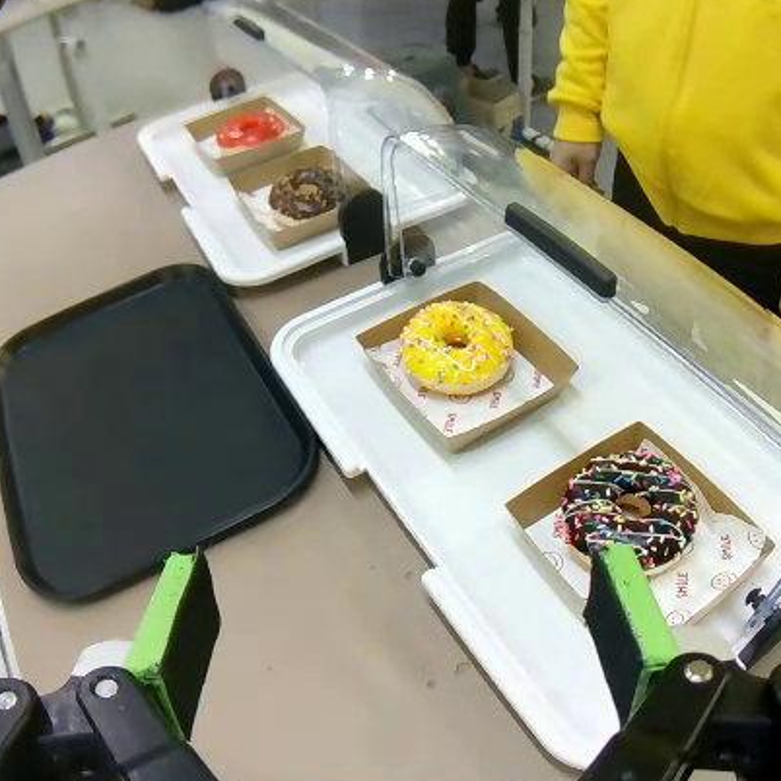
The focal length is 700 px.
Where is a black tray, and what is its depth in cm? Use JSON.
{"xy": [148, 426], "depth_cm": 57.0}
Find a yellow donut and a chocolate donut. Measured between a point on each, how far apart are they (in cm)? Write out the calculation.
Yellow donut: at (455, 342), depth ≈ 58.3 cm
Chocolate donut: at (313, 191), depth ≈ 77.0 cm
Offset across the image ≈ 23.1 cm
Depth offset = 77.0 − 58.3 = 18.7 cm
Total distance = √(offset across the image² + depth offset²) = √(23.1² + 18.7²) = 29.7 cm
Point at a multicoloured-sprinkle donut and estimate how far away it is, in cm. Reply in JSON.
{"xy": [632, 498], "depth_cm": 45.0}
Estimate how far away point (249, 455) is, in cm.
54.2
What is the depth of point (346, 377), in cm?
59.5
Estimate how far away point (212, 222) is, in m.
0.779
